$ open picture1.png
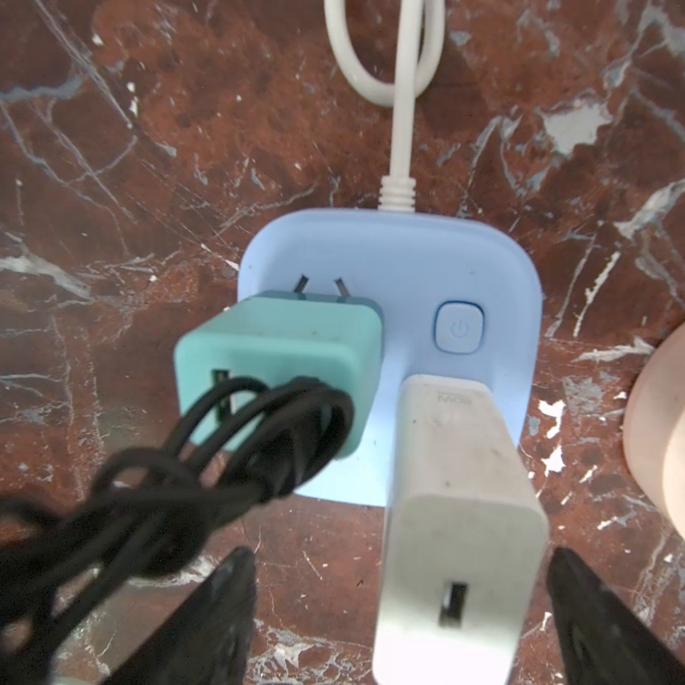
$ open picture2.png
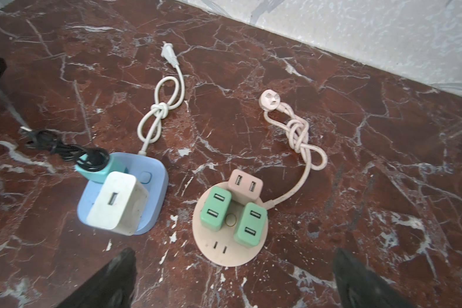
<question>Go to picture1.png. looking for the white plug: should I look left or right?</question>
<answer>right</answer>
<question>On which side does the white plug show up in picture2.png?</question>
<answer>left</answer>
